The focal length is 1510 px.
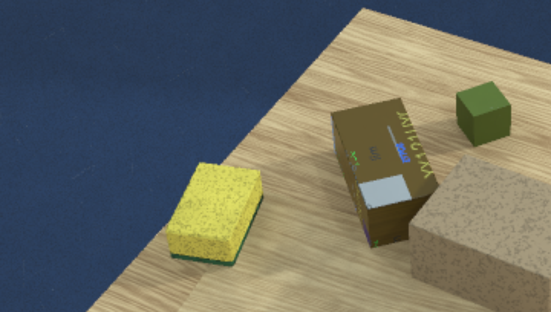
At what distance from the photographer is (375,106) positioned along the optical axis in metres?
1.526

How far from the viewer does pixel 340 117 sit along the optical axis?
1.520 m

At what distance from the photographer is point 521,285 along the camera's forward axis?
1.335m

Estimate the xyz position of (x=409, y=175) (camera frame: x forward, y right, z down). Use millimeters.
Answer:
(1447, 128, 18)

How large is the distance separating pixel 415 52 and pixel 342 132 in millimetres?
211

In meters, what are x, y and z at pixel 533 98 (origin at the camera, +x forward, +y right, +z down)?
(1.595, 0.274, -0.061)

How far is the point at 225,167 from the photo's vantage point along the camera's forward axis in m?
1.507

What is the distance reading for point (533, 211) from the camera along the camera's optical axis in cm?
136.8

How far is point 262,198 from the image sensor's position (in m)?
1.518

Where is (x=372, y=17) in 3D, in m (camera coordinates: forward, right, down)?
(1.726, 0.111, -0.158)

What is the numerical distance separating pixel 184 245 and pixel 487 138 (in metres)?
0.334

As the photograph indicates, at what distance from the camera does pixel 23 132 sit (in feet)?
8.513

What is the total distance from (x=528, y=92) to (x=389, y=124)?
7.46 inches

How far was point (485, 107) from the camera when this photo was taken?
5.013ft

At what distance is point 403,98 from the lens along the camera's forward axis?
1616 mm
